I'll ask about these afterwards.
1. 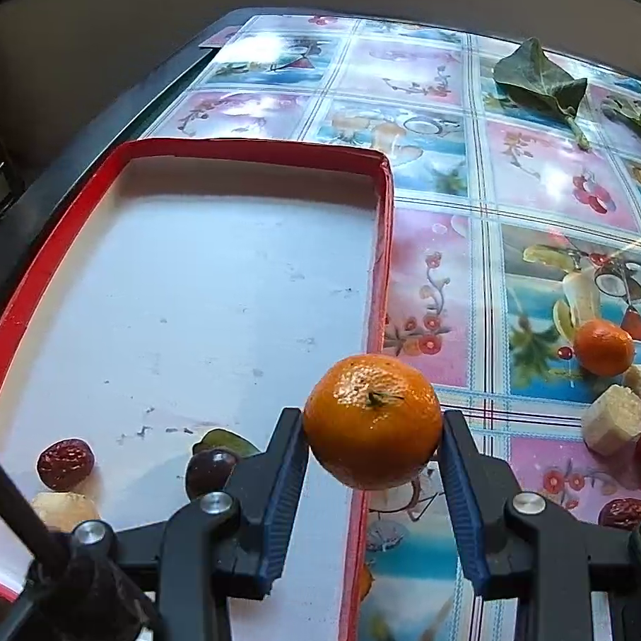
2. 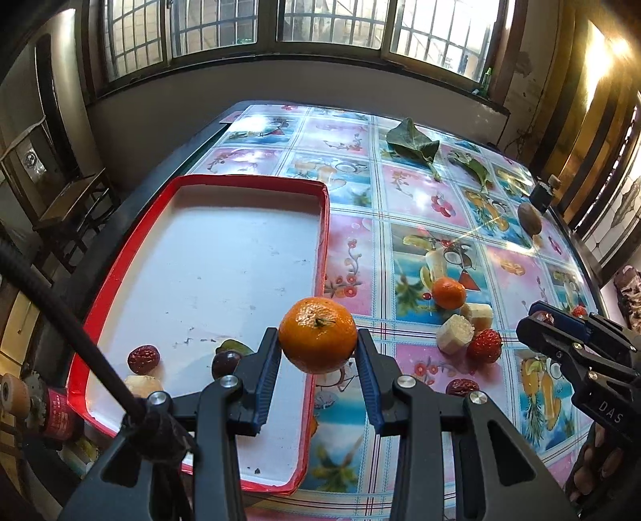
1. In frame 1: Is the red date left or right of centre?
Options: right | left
right
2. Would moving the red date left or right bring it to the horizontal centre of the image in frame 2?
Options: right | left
left
